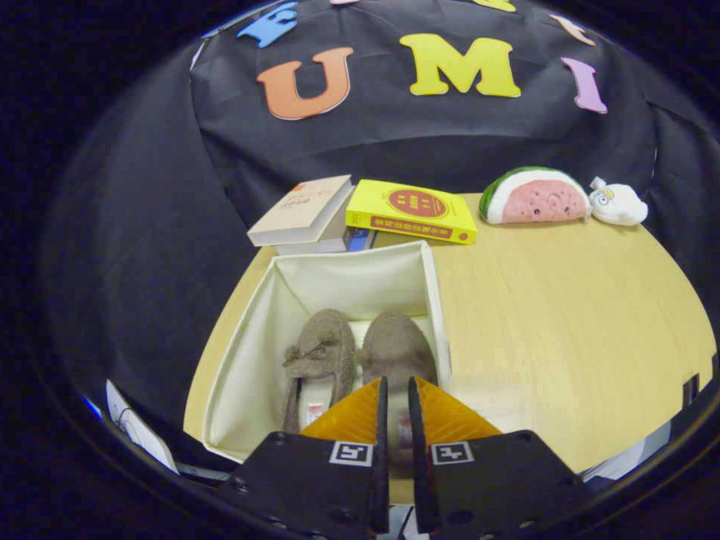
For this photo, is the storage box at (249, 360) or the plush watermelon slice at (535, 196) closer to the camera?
The storage box.
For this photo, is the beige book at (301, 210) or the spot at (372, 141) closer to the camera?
The beige book at (301, 210).
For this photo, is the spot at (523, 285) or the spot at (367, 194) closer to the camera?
The spot at (523, 285).
